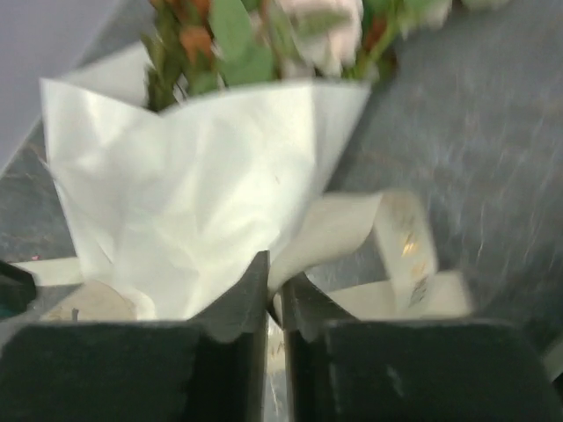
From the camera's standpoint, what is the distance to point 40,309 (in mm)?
341

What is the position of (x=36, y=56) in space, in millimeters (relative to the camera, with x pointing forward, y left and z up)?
(415, 297, 190)

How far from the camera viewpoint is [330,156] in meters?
0.234

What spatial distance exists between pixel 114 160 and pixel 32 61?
0.902ft

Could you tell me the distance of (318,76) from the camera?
0.240m

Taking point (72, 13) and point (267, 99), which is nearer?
point (267, 99)

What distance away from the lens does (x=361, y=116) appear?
287 mm

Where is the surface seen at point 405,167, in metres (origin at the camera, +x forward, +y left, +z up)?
(0.266, -0.098, 0.034)

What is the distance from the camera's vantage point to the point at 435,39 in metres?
0.284

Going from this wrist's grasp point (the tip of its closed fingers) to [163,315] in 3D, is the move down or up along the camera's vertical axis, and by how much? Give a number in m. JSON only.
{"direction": "down", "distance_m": 0.054}

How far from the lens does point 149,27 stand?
1.306 feet

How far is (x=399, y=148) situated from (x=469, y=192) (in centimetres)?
6.1

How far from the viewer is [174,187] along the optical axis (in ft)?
0.792

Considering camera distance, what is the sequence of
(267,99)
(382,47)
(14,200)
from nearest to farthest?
(267,99), (382,47), (14,200)

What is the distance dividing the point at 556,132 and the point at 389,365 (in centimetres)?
28.8

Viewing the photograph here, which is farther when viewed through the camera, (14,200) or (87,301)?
(14,200)

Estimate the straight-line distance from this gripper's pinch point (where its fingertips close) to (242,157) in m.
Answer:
0.103

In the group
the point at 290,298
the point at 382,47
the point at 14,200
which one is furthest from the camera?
the point at 14,200

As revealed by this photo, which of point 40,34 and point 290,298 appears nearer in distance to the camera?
point 290,298

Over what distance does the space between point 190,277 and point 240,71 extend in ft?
0.482

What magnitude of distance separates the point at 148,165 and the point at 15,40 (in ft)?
0.991

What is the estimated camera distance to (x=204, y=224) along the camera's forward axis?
0.240 meters

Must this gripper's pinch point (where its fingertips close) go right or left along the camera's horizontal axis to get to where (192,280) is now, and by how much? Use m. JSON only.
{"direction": "left", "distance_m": 0.061}

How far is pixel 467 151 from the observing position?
0.838ft

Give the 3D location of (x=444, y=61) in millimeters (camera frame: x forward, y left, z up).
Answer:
(278, -134, 123)

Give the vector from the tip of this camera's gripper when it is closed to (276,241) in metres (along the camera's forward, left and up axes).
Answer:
(0.084, 0.000, 0.001)

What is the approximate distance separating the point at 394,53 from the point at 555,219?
6.79 inches
